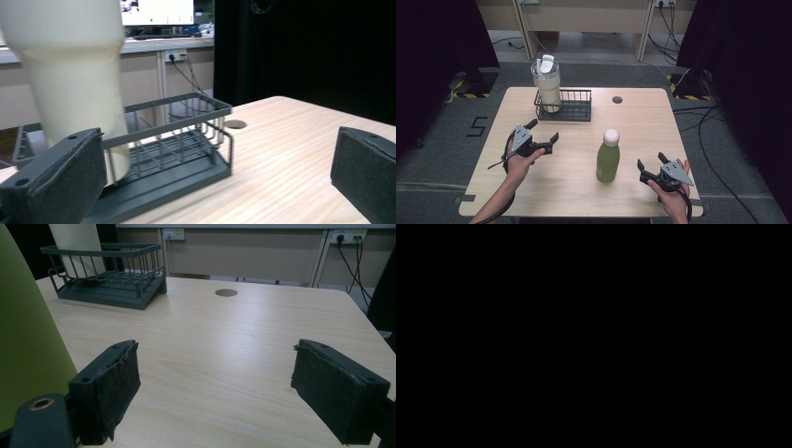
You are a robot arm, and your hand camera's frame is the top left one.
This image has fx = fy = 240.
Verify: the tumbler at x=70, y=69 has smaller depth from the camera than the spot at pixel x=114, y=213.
yes
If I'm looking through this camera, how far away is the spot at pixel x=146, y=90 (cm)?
Around 167.3cm.
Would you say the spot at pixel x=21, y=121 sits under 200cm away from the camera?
yes
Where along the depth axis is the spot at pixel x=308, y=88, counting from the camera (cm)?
131.7cm from the camera.
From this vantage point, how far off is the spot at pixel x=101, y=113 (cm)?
Looks like 21.9cm.
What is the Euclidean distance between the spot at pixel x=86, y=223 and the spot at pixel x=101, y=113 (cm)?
Around 11.5cm.
